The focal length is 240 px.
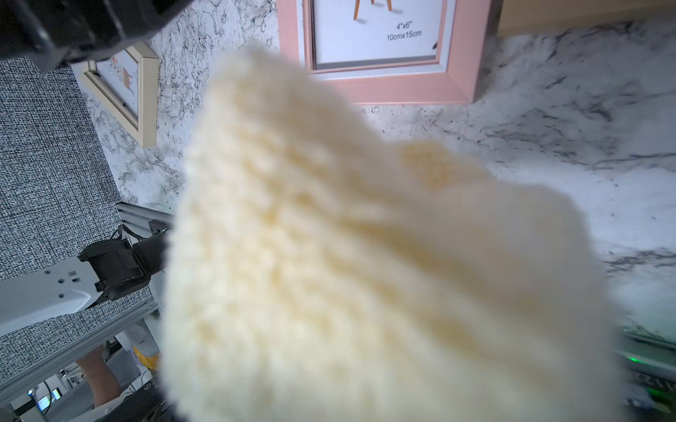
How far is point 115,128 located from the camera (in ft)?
1.592

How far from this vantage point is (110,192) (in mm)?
630

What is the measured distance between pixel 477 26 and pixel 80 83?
0.761m

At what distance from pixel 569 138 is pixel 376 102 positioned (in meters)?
0.114

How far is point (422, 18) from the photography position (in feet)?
0.504

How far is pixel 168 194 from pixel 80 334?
0.500 meters

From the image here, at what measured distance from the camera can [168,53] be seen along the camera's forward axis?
312mm

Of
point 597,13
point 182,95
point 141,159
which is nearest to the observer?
point 597,13

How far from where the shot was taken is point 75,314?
596 millimetres

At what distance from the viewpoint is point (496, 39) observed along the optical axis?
0.137m

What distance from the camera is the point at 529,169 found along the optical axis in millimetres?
148

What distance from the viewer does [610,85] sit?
0.120m

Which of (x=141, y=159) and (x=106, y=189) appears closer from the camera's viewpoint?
(x=141, y=159)

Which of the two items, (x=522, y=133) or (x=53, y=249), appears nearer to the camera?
(x=522, y=133)

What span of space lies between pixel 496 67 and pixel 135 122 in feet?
1.625

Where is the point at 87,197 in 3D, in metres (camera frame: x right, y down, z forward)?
(-0.615, -0.022, 0.599)

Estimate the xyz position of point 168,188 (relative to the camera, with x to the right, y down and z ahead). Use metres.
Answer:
(-0.297, -0.031, 0.435)

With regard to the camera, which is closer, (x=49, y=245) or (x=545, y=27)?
(x=545, y=27)

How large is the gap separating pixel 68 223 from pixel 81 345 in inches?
11.45

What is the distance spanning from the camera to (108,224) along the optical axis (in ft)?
2.090

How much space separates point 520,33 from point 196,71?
322 mm

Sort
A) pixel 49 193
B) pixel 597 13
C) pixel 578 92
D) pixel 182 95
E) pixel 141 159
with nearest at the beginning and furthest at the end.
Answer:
pixel 597 13 < pixel 578 92 < pixel 182 95 < pixel 141 159 < pixel 49 193

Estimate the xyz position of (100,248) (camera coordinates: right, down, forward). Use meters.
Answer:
(-0.361, 0.061, 0.372)
